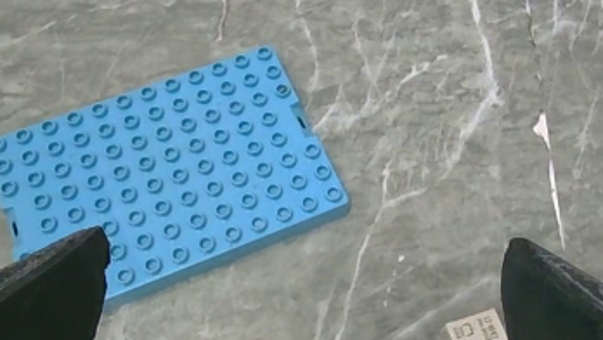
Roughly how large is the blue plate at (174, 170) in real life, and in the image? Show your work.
Real span ≈ 18.8 cm
Edge pixels: (13, 235), (313, 132)
Span in the image = sqrt((313 - 13)^2 + (235 - 132)^2) = 317 px
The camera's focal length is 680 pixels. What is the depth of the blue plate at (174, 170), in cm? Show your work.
Distance = focal length * real span / span in the image = 680 * 18.8 / 317 = 40.3 cm
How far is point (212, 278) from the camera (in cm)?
40.2
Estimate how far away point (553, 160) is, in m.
0.45
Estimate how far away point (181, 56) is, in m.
0.47
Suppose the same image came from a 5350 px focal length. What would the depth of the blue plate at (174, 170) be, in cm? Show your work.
Distance = focal length * real span / span in the image = 5350 * 18.8 / 317 = 317.3 cm
